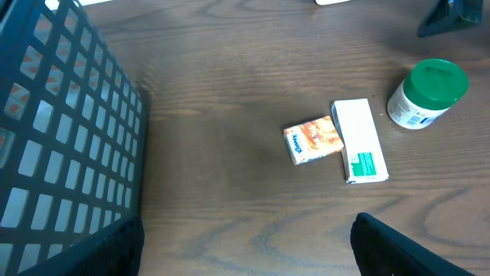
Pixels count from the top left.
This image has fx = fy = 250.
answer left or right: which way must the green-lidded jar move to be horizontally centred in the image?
left
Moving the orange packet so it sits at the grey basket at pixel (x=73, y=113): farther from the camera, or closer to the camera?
closer
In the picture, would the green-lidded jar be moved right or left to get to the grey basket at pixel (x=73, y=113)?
left
